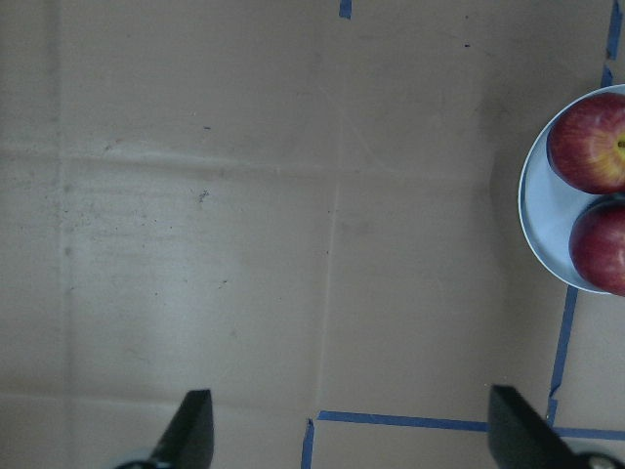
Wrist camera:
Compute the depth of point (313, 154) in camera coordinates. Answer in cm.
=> Looks like 40.7 centimetres.
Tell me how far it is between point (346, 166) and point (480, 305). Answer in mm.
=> About 182 millimetres apart.
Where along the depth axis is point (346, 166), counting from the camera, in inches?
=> Close to 16.1 inches.
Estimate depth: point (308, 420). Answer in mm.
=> 444 millimetres.
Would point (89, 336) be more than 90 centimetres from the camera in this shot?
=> Nope
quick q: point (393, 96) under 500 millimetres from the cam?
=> Yep
